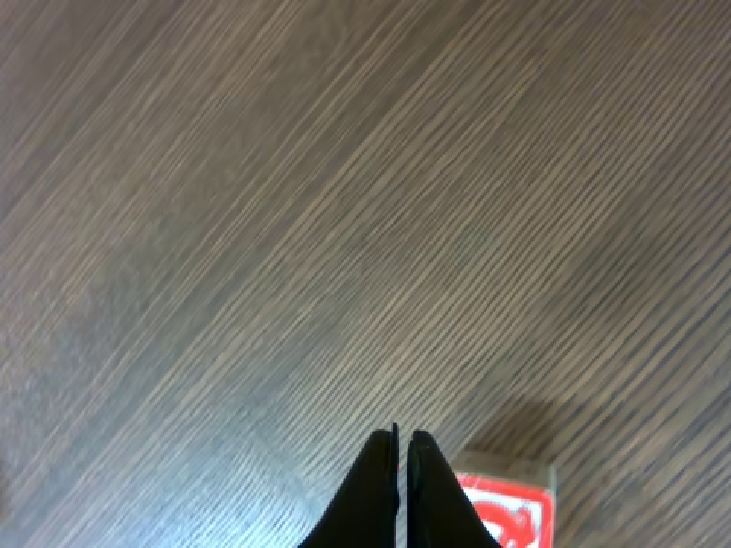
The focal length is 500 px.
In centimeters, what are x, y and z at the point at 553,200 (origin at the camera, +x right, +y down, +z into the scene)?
(6.2, -2.4, 15.8)

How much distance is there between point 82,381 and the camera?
22.2 centimetres

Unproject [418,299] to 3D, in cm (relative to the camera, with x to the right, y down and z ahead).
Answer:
(1.9, 0.9, 17.0)

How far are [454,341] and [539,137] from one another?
0.245ft

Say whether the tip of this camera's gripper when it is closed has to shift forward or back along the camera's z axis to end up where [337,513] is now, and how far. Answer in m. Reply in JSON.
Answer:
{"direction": "back", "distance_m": 0.032}

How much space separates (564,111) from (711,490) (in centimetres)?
12.3

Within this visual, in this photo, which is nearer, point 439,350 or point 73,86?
point 439,350

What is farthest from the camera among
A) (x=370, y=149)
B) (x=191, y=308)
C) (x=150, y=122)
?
(x=150, y=122)

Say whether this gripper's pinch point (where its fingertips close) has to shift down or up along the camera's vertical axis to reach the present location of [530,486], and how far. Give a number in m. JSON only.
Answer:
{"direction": "down", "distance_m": 0.020}

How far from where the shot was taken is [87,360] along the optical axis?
0.729 ft

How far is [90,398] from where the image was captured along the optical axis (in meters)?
0.218

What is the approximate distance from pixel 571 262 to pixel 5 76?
298 millimetres

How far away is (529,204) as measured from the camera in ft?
0.527

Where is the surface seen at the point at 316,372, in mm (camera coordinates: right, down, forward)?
(-17, 36, 181)

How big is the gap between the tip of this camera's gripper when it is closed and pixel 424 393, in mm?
72

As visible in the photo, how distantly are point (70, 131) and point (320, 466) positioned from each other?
199mm

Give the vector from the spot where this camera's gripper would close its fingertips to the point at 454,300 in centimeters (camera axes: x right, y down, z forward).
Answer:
(2.3, -2.6, 7.1)

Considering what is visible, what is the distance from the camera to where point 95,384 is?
0.218 metres

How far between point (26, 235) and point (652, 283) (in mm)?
271

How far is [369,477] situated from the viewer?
7.3 centimetres

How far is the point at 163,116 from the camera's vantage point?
22.6 centimetres

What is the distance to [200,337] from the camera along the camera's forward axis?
7.94 inches

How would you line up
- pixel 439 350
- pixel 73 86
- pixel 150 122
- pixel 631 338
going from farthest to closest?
1. pixel 73 86
2. pixel 150 122
3. pixel 439 350
4. pixel 631 338

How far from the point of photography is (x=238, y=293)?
7.79 inches

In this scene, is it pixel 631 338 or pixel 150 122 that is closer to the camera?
pixel 631 338

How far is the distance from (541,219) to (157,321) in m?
0.157

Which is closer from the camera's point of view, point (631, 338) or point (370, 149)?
point (631, 338)
